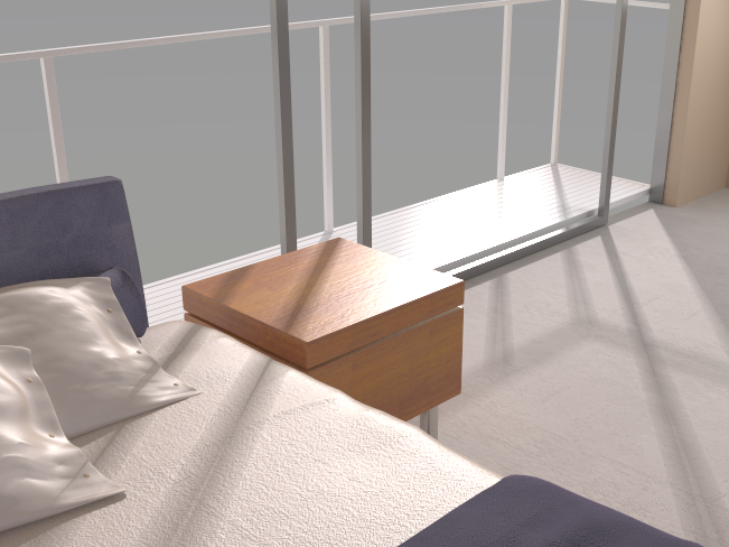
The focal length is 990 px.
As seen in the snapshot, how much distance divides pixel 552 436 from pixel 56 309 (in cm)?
166

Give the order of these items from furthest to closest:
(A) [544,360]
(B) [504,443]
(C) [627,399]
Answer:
(A) [544,360]
(C) [627,399]
(B) [504,443]

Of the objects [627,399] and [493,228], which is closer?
[627,399]

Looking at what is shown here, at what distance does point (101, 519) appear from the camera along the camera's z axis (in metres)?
1.86

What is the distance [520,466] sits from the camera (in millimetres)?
3047

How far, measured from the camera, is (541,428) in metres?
3.26

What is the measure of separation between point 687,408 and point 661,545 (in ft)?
5.81

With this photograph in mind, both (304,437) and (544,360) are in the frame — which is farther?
(544,360)

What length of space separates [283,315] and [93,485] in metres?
0.91

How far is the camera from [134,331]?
8.38ft

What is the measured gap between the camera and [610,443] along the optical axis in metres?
3.17

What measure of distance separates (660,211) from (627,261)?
88cm

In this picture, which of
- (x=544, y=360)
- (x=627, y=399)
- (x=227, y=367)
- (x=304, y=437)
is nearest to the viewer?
(x=304, y=437)

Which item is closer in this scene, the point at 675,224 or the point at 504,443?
the point at 504,443

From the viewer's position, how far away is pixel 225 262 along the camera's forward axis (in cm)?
452

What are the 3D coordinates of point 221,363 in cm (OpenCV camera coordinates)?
(-35, 22, 246)

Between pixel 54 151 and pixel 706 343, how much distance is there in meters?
2.62

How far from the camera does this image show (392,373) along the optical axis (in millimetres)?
2857

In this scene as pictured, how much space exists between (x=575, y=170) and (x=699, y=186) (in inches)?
29.2

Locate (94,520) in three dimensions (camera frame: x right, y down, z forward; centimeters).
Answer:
(-50, 46, 186)

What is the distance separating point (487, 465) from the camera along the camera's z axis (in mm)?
3055

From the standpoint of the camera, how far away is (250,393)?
2314 millimetres

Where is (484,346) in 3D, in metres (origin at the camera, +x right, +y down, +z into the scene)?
(0.47, 0.29, 3.86)
